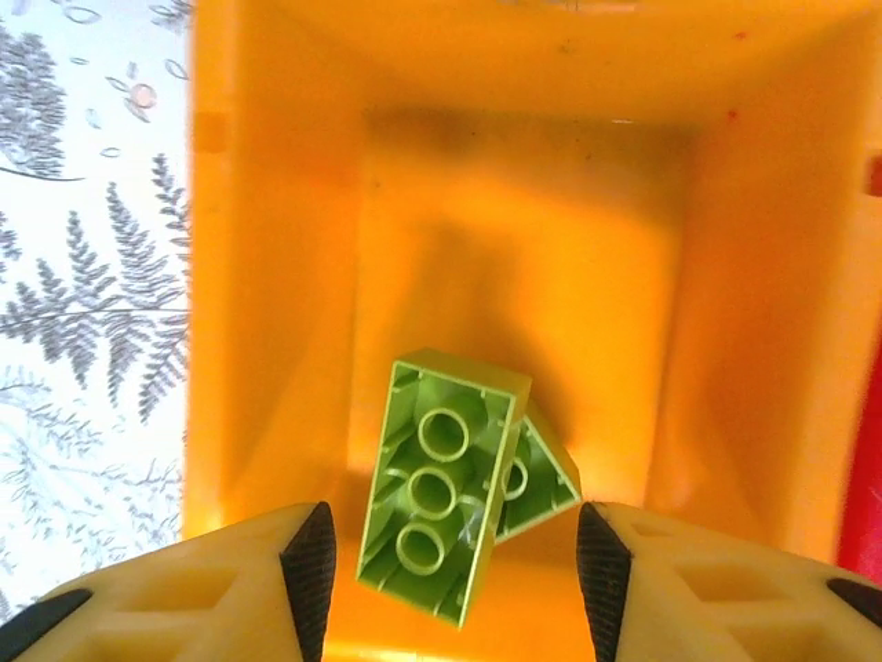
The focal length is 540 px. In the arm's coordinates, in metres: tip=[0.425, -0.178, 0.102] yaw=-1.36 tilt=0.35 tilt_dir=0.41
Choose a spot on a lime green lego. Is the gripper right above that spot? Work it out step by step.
Lime green lego: pixel (455, 410)
Spot straight below the gripper: (466, 455)
Offset right in the image ≈ -0.002 m
Offset up in the image ≈ 0.013 m
Image right, in the arm's axes = (cos(yaw), sin(yaw)) = (cos(-1.36), sin(-1.36)) = (0.209, -0.978)
Image up, in the arm's axes = (-sin(yaw), cos(yaw)) = (0.978, 0.209)
Move = offset right × image right + offset up × image up = -0.002 × (0.209, -0.978) + 0.013 × (0.978, 0.209) = (0.012, 0.005) m
Goal = tip + move = (0.425, -0.178) + (0.012, 0.005) = (0.437, -0.173) m
Length of the move = √(0.012² + 0.005²) = 0.013 m
Lined up (within 0.02 m)? 0.013 < 0.02, so yes
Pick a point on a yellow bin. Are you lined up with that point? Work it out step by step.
Yellow bin: pixel (608, 199)
Spot straight below the gripper: (466, 455)
Offset right in the image ≈ 0.042 m
Offset up in the image ≈ 0.066 m
Image right, in the arm's axes = (cos(yaw), sin(yaw)) = (cos(-1.36), sin(-1.36)) = (0.209, -0.978)
Image up, in the arm's axes = (-sin(yaw), cos(yaw)) = (0.978, 0.209)
Move = offset right × image right + offset up × image up = 0.042 × (0.209, -0.978) + 0.066 × (0.978, 0.209) = (0.073, -0.027) m
Goal = tip + move = (0.425, -0.178) + (0.073, -0.027) = (0.498, -0.205) m
Length of the move = √(0.073² + (-0.027)²) = 0.078 m
Lined up (within 0.02 m)? 0.078 ≥ 0.02, so no
